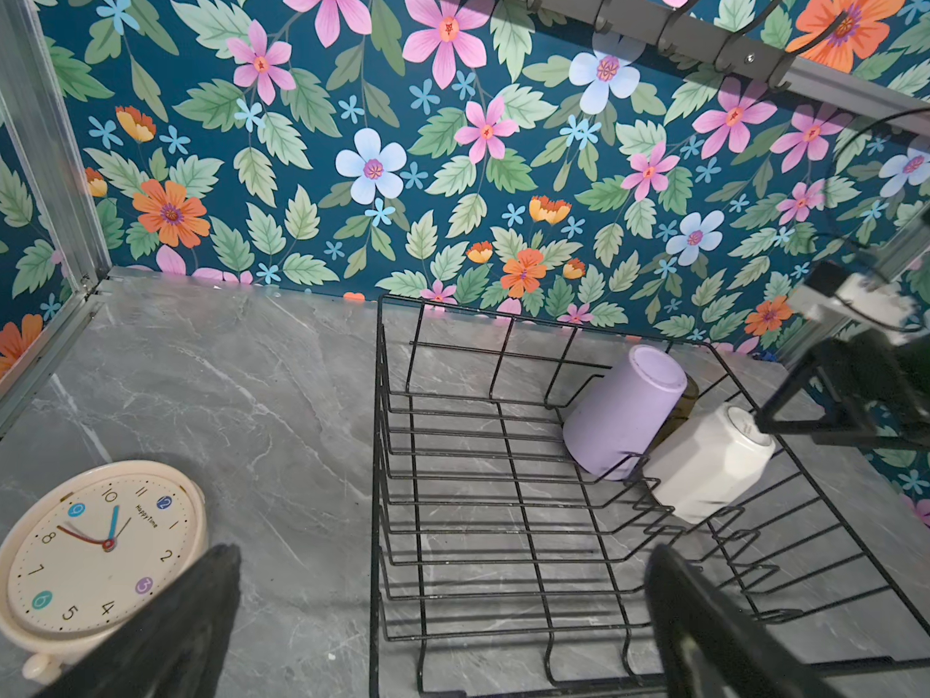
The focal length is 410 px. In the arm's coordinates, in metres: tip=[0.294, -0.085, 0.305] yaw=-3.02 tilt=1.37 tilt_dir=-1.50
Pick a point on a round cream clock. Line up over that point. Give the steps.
Round cream clock: at (96, 548)
Going straight down, the gripper lands: below the image
Offset right in the image ~ -0.193 m
Offset up in the image ~ 0.106 m
Image right, in the arm's axes = (cos(yaw), sin(yaw)) = (cos(-3.02), sin(-3.02)) = (-0.993, -0.121)
Image up, in the arm's axes = (-sin(yaw), cos(yaw)) = (0.121, -0.993)
Move = offset right * image right + offset up * image up = -0.193 * (-0.993, -0.121) + 0.106 * (0.121, -0.993) = (0.204, -0.082) m
New position = tip + move = (0.294, -0.085) + (0.204, -0.082) = (0.498, -0.167) m
Length of the move = sqrt(0.204**2 + (-0.082)**2) = 0.220 m
Already lined up (within 0.02 m)? 0.220 >= 0.02, so no
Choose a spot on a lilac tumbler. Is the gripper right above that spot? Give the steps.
Lilac tumbler: at (617, 417)
Going straight down, the gripper lands: below the image
Offset right in the image ~ 0.235 m
Offset up in the image ~ 0.242 m
Image right, in the arm's axes = (cos(yaw), sin(yaw)) = (cos(-3.02), sin(-3.02)) = (-0.993, -0.121)
Image up, in the arm's axes = (-sin(yaw), cos(yaw)) = (0.121, -0.993)
Move = offset right * image right + offset up * image up = 0.235 * (-0.993, -0.121) + 0.242 * (0.121, -0.993) = (-0.204, -0.269) m
New position = tip + move = (0.294, -0.085) + (-0.204, -0.269) = (0.090, -0.354) m
Length of the move = sqrt((-0.204)**2 + (-0.269)**2) = 0.338 m
Lined up (within 0.02 m)? 0.338 >= 0.02, so no
